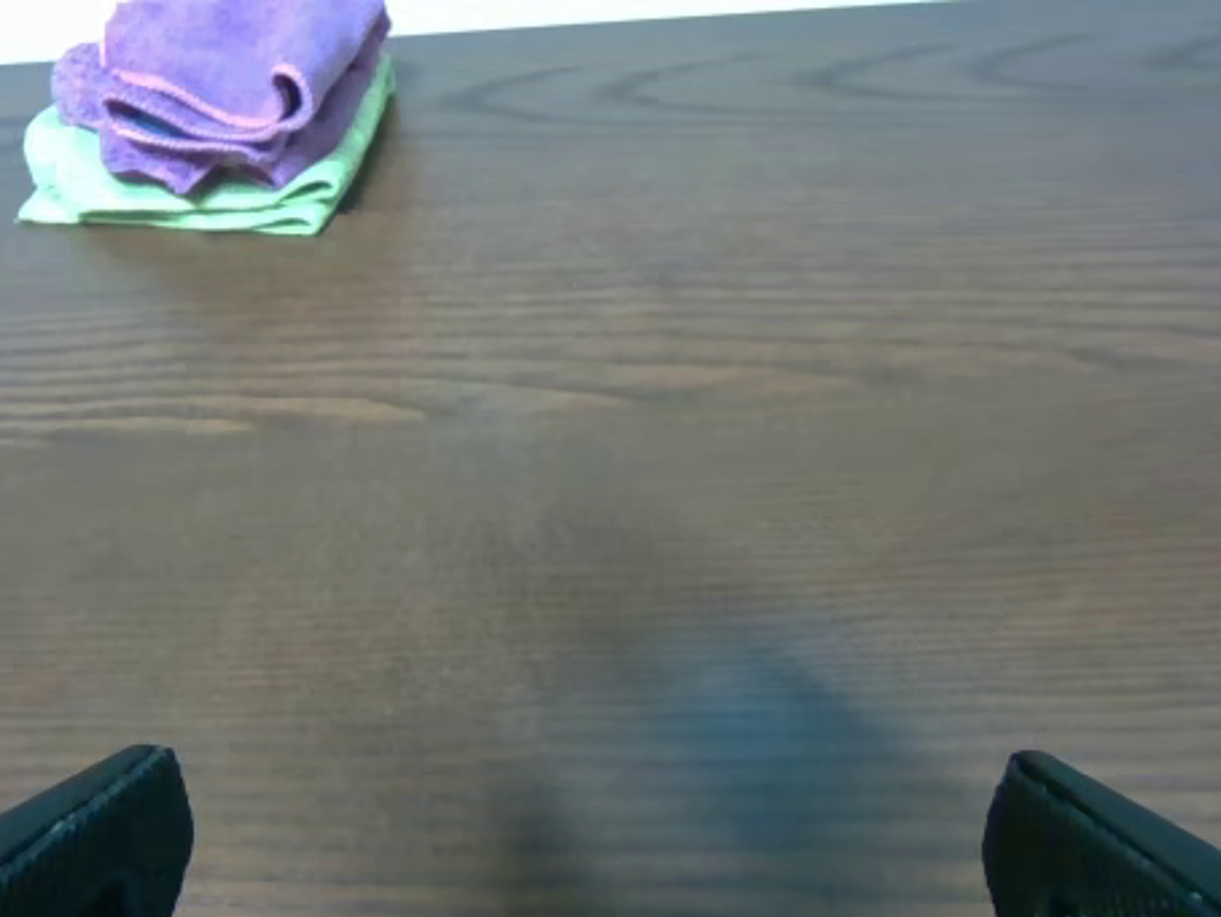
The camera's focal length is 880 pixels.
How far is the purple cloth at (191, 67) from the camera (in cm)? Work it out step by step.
Physical size: about 9.9 cm
Edges: (103, 67), (348, 67)
Apparent size = 348 - 103 = 245 px
Depth = focal length * physical size / apparent size = 880 * 9.9 / 245 = 35.6 cm
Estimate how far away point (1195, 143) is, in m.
0.427
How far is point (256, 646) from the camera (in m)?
0.255
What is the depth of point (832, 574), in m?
0.265
